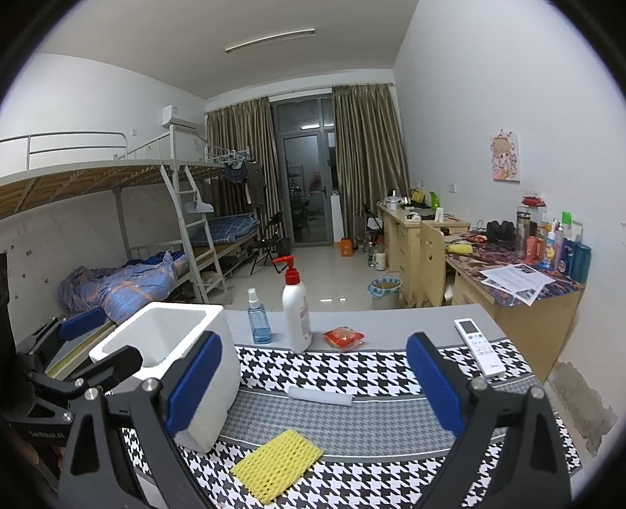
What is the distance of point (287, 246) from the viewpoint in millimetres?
3782

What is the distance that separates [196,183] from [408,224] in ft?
11.313

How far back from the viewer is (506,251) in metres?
0.913

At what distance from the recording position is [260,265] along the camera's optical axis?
3505mm

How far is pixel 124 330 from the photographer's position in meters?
0.289

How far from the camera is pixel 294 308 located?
441 mm

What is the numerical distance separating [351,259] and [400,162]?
5.782 feet

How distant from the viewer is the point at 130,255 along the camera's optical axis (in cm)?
218.3

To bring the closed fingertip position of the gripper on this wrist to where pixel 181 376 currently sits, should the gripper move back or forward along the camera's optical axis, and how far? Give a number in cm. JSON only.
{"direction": "back", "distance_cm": 5.5}

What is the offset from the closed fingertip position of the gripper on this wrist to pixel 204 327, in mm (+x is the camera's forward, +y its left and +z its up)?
(163, 148, -46)

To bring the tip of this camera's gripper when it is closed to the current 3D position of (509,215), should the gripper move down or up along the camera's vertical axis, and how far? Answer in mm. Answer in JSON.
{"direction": "up", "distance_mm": 348}

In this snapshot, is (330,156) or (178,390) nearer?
(178,390)

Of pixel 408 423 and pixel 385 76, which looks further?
pixel 385 76

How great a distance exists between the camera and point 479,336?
15.76 inches

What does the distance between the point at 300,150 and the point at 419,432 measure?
4.159 meters

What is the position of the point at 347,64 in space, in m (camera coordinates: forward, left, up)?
(2.827, -0.555, 3.282)

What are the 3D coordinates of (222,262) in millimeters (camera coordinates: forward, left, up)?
(3295, 1303, 61)

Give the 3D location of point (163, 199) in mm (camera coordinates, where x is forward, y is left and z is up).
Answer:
(2796, 2092, 934)

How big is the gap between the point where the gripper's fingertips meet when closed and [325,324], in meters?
0.453

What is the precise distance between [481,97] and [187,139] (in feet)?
13.186

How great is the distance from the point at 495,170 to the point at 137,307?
2.468 metres

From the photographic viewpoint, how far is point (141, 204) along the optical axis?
2.384m

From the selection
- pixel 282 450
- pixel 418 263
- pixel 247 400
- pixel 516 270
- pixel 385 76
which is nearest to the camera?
pixel 282 450

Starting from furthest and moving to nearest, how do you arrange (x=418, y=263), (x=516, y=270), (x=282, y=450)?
(x=418, y=263)
(x=516, y=270)
(x=282, y=450)

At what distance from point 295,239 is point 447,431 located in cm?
413.5

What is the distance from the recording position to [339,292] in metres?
2.417

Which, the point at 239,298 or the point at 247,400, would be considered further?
the point at 239,298
